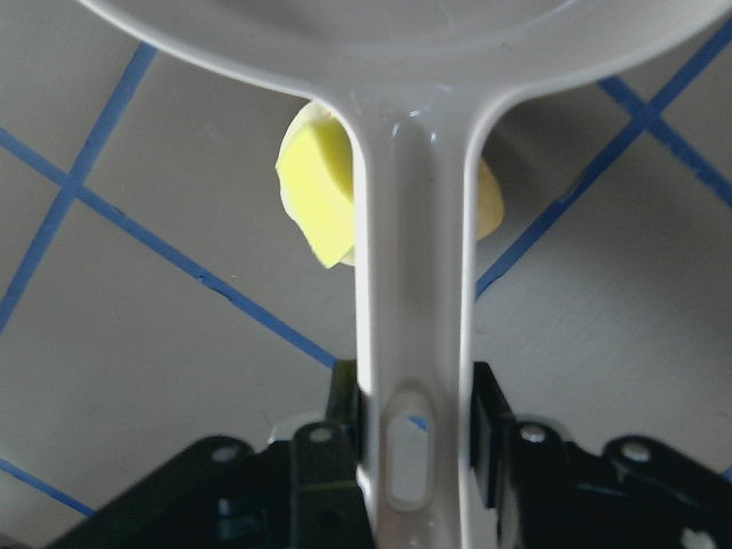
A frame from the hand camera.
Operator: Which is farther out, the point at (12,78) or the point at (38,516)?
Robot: the point at (38,516)
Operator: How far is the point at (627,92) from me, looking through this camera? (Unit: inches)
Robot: around 10.8 inches
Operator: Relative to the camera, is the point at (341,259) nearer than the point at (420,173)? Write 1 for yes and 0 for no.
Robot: 0
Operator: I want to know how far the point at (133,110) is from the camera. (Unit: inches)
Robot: around 10.9 inches
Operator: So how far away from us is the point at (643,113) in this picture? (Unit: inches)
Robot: around 11.0 inches
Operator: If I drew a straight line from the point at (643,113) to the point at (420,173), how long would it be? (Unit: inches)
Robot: around 8.0 inches
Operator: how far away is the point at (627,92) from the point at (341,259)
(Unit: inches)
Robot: around 6.9 inches
